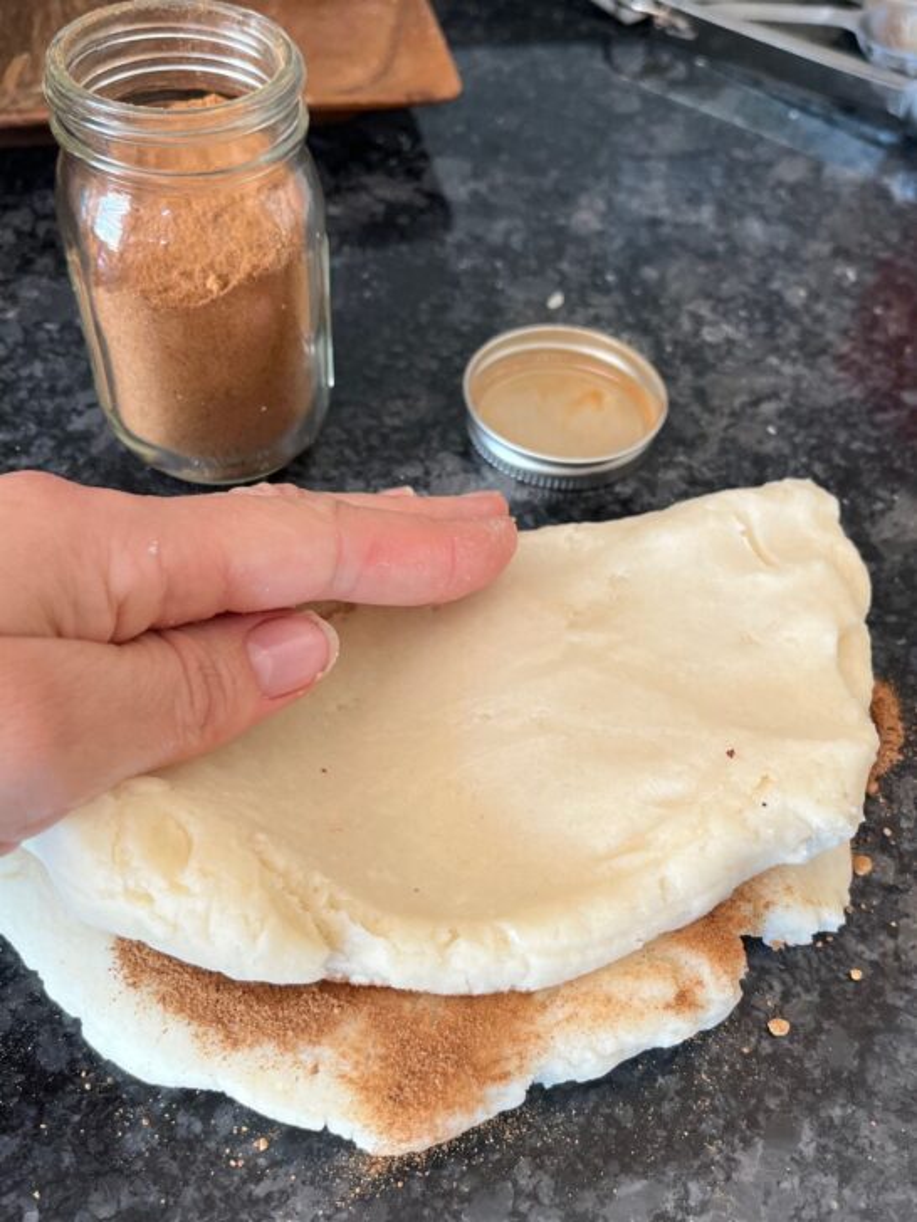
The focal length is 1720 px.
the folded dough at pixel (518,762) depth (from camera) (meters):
0.445
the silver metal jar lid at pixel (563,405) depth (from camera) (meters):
0.599
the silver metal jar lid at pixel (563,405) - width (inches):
2.7
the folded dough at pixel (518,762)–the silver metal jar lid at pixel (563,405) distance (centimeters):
19.1
